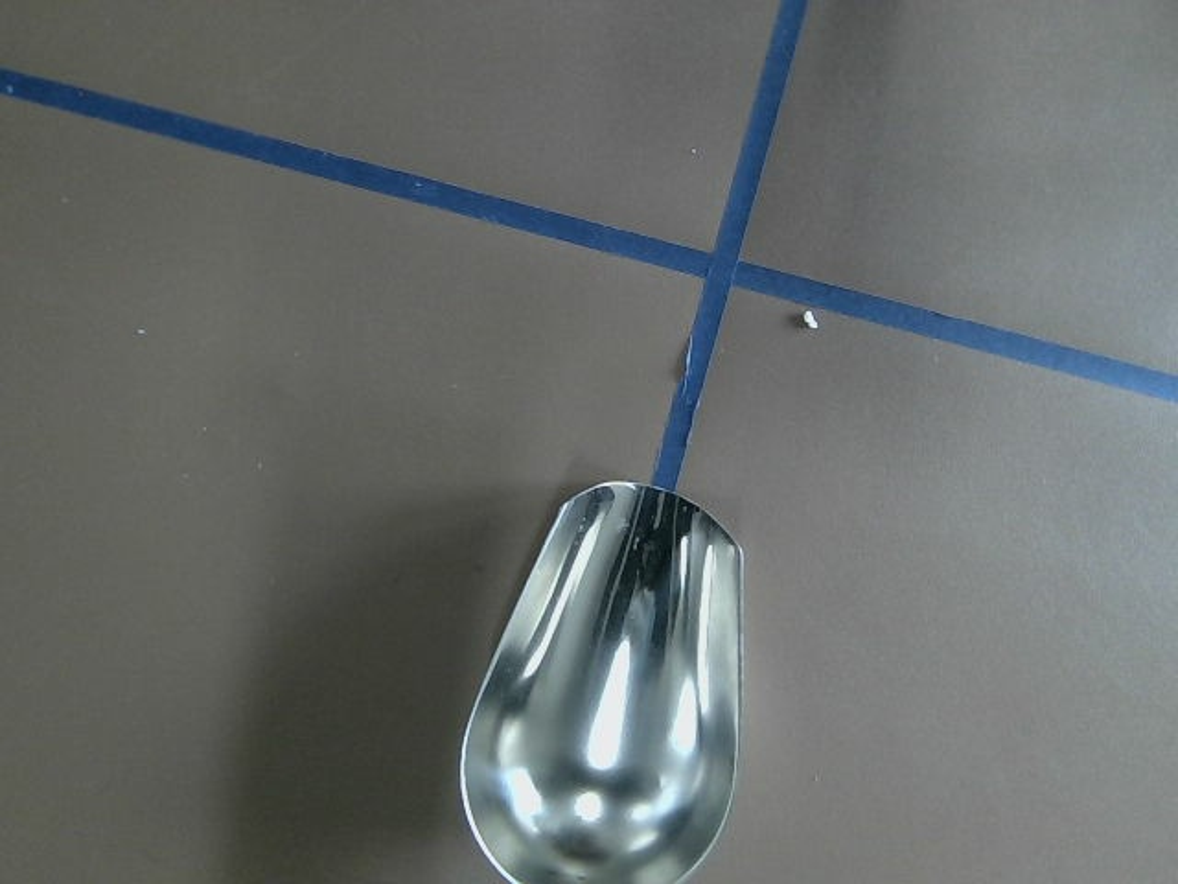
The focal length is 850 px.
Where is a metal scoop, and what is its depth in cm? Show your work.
Position in the image: (599, 746)
Edge pixels: (485, 680), (739, 687)
Apparent span = sqrt((739 - 485)^2 + (687 - 680)^2) = 254 px
True span: about 9.7 cm
Depth = focal length * true span / apparent span = 850 * 9.7 / 254 = 32.5 cm
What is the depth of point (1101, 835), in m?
0.344
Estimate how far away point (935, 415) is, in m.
0.339
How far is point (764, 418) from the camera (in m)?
0.338
